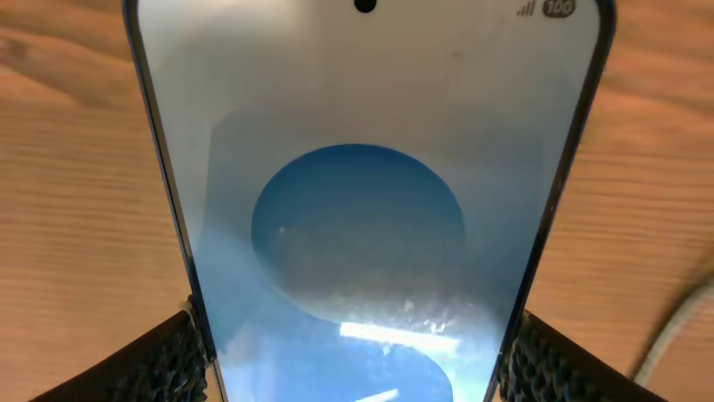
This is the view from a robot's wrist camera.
finger alignment to the phone (meters; count right and down as positive): (+0.00, -0.02)
